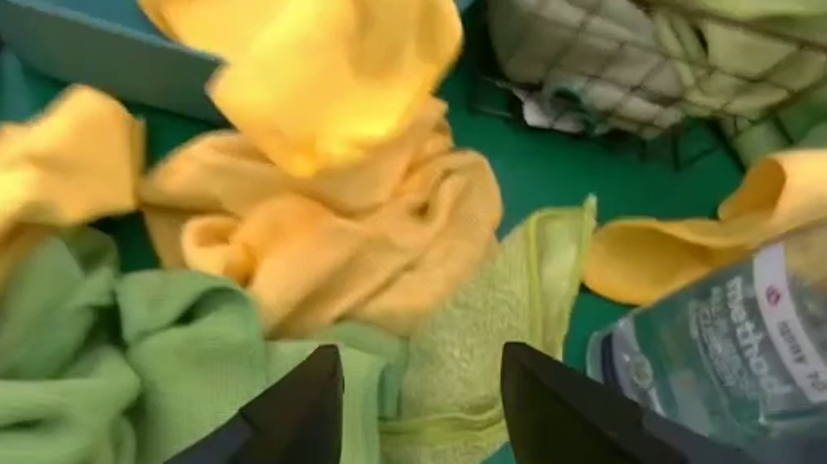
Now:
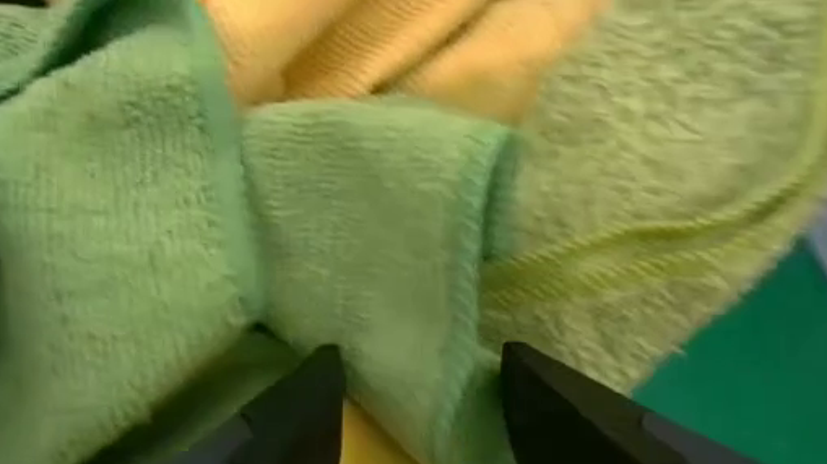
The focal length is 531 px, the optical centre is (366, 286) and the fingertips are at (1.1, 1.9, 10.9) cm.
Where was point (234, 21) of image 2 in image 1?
[267, 294]
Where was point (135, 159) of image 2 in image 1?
[218, 373]
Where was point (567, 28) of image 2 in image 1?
[436, 294]
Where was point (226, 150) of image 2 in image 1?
[260, 370]
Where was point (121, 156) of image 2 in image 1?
[211, 371]
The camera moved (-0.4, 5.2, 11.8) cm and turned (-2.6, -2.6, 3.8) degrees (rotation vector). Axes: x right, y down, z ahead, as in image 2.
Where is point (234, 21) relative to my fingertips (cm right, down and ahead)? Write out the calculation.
Same point in image 1: (267, 294)
Lens distortion: small
Without the rotation = (267, 294) rotated by (2.6, 2.6, -3.8) degrees = (292, 276)
Shift in y = 276 − 21 = 255 px
Pixels from centre = 276 − 286 = -10 px
Depth = (focal length × move down − pixels from centre × move ahead) / shift = (531 × 5.2 − (-10) × 11.8) / 255 = (2761.2 − (-118)) / 255 = 2879.2 / 255 = 11.3 cm
Right of the camera = (x − centre x) × depth / focal length = (234 − 366) × 11.3 / 531 = -2.8 cm
Down from the camera = (y − centre y) × depth / focal length = (21 − 286) × 11.3 / 531 = -5.6 cm
From the fingertips = (right, down, depth) − fingertips = (-2.8, -5.6, 11.3) − (1.1, 1.9, 10.9) = (-3.9, -7.5, 0.4) cm
If I closed now, would that point be between the fingertips? no
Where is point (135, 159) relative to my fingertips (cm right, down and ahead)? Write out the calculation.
Same point in image 1: (218, 373)
Lens distortion: small
Without the rotation = (218, 373) rotated by (2.6, 2.6, -3.8) degrees = (250, 356)
Shift in y = 356 − 159 = 197 px
Pixels from centre = 356 − 286 = 70 px
Depth = (focal length × move down − pixels from centre × move ahead) / shift = (531 × 5.2 − 70 × 11.8) / 197 = (2761.2 − 826) / 197 = 1935.2 / 197 = 9.8 cm
Right of the camera = (x − centre x) × depth / focal length = (135 − 366) × 9.8 / 531 = -4.3 cm
Down from the camera = (y − centre y) × depth / focal length = (159 − 286) × 9.8 / 531 = -2.3 cm
From the fingertips = (right, down, depth) − fingertips = (-4.3, -2.3, 9.8) − (1.1, 1.9, 10.9) = (-5.4, -4.2, -1.1) cm
If I closed now, would that point be between the fingertips? no
